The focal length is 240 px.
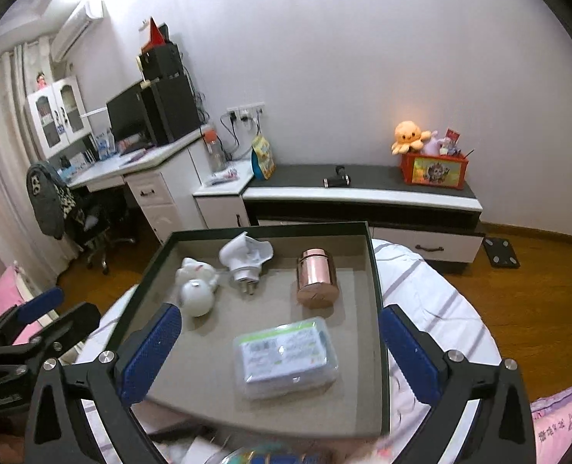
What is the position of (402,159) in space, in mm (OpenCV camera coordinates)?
(594, -372, 1065)

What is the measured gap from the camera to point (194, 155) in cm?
121.9

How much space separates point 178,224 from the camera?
3.937 ft

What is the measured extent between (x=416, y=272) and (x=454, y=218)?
0.880 m

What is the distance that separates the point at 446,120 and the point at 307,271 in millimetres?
1247

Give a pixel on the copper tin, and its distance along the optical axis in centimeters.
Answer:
(316, 280), 23.4 centimeters

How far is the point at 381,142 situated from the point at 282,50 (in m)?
0.720

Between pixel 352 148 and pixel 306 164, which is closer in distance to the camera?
pixel 352 148

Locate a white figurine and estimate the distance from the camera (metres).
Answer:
(197, 285), 0.252 metres

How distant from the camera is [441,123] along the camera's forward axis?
37.67 inches

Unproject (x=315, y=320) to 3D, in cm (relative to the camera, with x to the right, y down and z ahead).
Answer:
(2.8, 8.2, 21.0)

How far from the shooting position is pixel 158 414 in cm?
16.8

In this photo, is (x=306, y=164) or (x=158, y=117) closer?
(x=158, y=117)

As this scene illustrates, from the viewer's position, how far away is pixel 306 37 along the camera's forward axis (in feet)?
2.912

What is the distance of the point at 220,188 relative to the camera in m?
1.210

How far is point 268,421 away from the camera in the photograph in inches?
6.42

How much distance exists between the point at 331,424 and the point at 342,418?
11 millimetres

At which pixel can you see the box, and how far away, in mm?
(374, 283), 219 mm

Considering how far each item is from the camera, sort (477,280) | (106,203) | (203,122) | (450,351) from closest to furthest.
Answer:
1. (450,351)
2. (477,280)
3. (203,122)
4. (106,203)

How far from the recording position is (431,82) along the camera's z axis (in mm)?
843

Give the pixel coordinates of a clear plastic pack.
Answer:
(285, 356)

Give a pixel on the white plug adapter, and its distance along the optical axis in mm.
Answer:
(245,258), 282 mm
